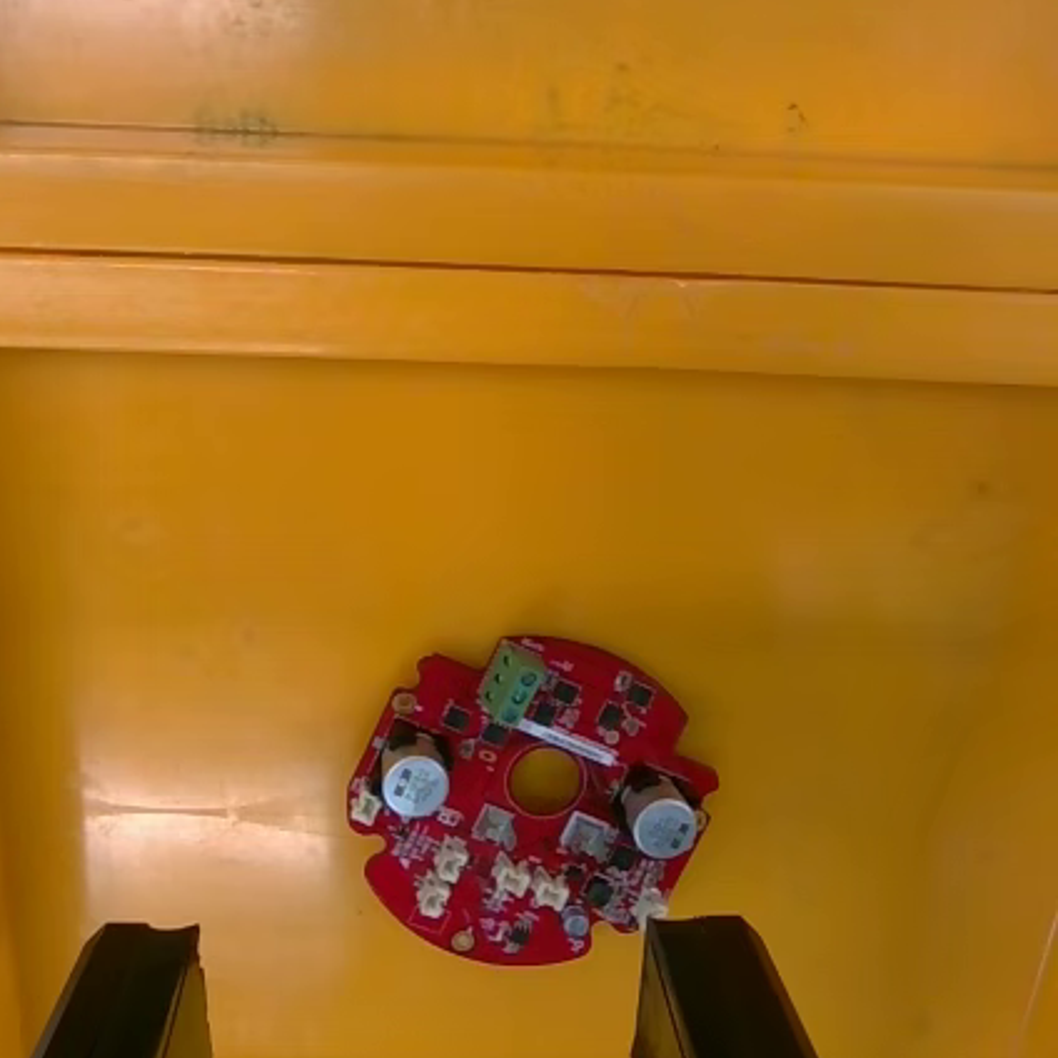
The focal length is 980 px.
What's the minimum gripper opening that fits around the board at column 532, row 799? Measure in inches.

3.6 in

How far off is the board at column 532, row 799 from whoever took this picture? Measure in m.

0.257 m

